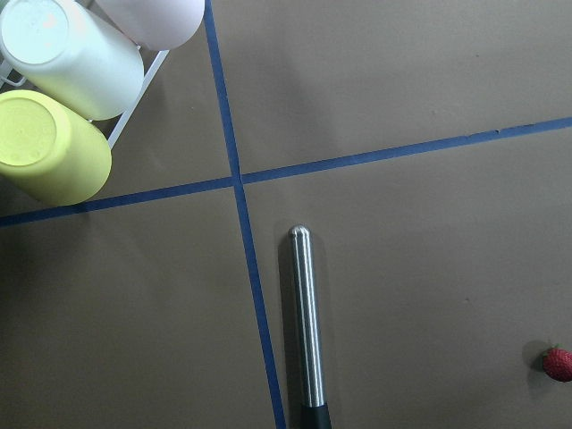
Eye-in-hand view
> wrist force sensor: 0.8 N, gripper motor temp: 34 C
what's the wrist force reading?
0.8 N
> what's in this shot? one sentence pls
A shiny rod with a dark end lies on a brown surface crossed by blue lines, with white and yellow rounded items at the top left and a small red berry-like object at the right.
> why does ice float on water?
Ice is less dense than liquid water, so it floats.
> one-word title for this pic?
Tabletop
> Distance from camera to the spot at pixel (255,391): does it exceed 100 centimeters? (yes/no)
No.
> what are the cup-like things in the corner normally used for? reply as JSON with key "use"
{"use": "drinking"}
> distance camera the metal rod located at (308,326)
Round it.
40 centimeters.
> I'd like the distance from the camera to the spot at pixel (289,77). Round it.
41 centimeters.
